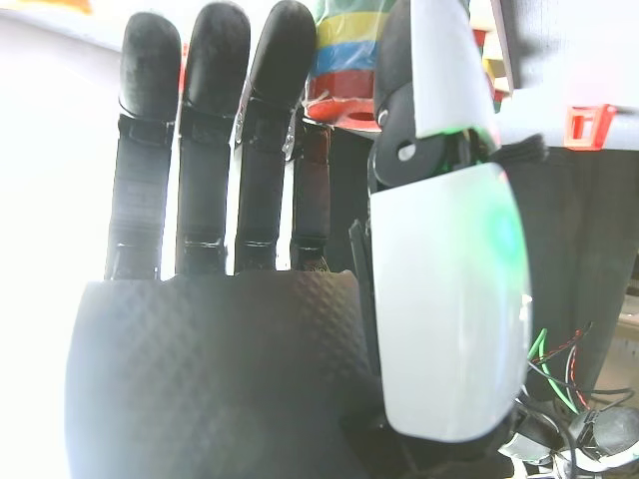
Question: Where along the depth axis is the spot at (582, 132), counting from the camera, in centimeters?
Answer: 33.0 centimeters

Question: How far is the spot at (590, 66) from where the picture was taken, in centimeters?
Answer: 20.8 centimeters

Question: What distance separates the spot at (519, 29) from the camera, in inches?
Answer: 6.7 inches

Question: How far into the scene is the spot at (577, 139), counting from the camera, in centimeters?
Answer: 33.2 centimeters

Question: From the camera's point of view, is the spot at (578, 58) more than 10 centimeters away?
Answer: yes

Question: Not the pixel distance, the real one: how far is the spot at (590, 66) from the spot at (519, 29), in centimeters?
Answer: 8.5 centimeters

